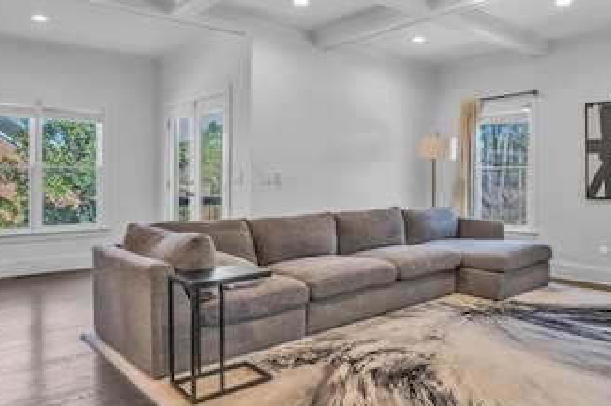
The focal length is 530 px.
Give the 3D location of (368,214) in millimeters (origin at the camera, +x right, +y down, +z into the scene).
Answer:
(631, 108, 5215)

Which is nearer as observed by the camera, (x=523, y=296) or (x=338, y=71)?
(x=523, y=296)

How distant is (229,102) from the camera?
228 inches

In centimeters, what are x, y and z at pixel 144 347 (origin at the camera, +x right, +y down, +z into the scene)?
(-92, 83, 321)

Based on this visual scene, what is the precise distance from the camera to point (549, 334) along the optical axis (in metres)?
3.81

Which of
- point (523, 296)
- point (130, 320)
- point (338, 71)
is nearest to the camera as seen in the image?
point (130, 320)

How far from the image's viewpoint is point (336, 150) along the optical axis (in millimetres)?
6196

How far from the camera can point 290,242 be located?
4.52 m

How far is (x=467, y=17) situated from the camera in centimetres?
496

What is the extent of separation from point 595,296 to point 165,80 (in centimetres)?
571

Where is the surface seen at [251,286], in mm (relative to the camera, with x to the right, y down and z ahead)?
(-337, 538, 3529)

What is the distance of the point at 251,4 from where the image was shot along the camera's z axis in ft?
16.3

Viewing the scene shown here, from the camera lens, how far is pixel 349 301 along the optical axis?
13.4 feet

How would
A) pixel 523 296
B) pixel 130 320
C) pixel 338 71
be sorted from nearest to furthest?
pixel 130 320, pixel 523 296, pixel 338 71

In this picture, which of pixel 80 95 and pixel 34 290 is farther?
pixel 80 95

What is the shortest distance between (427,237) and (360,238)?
3.32 feet

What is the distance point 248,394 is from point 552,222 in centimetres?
450

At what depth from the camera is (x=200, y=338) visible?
3.22m

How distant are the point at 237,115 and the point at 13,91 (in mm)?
2723

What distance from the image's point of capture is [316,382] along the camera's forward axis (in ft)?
9.86

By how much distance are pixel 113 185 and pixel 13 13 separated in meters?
2.41

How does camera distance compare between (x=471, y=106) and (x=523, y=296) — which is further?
(x=471, y=106)

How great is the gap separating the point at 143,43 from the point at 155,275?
4.15 m
